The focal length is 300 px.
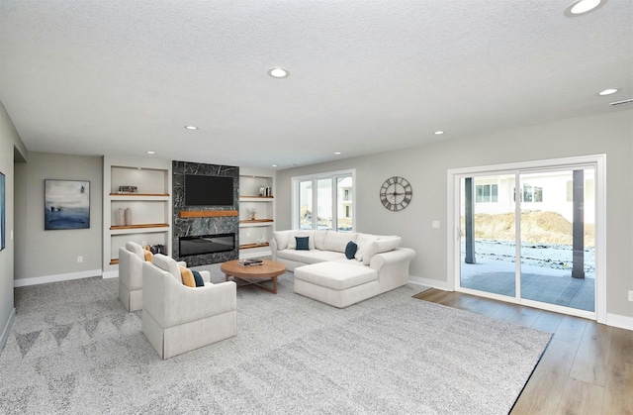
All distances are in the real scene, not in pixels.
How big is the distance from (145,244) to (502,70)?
23.0 ft

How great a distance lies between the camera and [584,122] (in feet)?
12.1

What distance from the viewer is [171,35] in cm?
185

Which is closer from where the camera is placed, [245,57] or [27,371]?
[245,57]

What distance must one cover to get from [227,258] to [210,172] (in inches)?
88.3

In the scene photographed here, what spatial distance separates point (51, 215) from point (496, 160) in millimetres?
7866

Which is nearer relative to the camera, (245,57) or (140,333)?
(245,57)

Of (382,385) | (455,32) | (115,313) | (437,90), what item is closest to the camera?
(455,32)

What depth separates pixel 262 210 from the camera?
9062mm

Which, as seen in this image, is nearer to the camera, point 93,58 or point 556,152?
point 93,58

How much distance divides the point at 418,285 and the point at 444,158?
2.24 m

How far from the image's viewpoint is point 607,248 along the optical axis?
355cm

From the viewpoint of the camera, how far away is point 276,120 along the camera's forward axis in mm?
3707

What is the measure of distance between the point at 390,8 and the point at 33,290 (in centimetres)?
671

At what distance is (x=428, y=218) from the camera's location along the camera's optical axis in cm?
527

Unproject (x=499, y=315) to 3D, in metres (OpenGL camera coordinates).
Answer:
(2.38, -1.40, -3.86)

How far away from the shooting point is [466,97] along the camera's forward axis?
2.99m

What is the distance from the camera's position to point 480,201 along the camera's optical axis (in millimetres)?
4762

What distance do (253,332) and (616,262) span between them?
431 cm

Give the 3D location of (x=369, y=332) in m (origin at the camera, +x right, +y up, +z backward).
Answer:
(0.59, -1.40, -3.34)

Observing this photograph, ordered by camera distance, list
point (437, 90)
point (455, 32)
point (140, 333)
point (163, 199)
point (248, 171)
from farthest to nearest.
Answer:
point (248, 171) → point (163, 199) → point (140, 333) → point (437, 90) → point (455, 32)

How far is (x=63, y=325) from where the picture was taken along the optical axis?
351 cm

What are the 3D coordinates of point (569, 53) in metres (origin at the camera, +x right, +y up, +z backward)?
(1.82, 1.10, -2.14)
